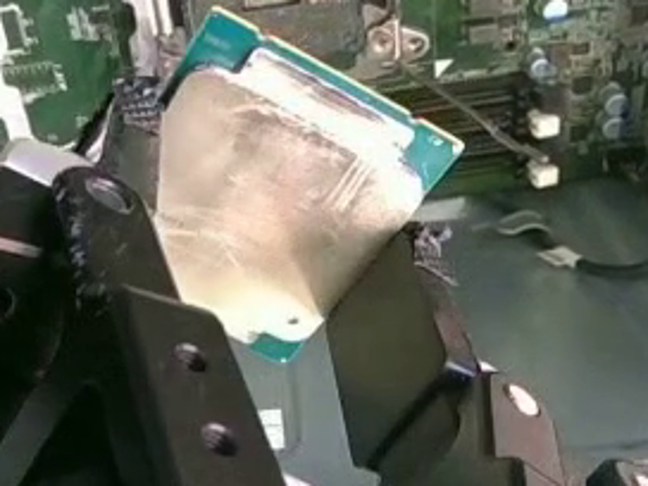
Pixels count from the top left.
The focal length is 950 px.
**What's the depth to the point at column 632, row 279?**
From the viewpoint of this photo, the point at column 632, row 279 is 12.6 inches away.

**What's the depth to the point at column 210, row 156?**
From the viewpoint of this photo, the point at column 210, row 156 is 5.5 inches away.

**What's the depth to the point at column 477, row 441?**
From the viewpoint of this photo, the point at column 477, row 441 is 4.4 inches away.

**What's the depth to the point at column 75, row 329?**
From the viewpoint of this photo, the point at column 75, row 329 is 3.7 inches away.

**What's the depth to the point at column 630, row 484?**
From the viewpoint of this photo, the point at column 630, row 484 is 4.5 inches away.

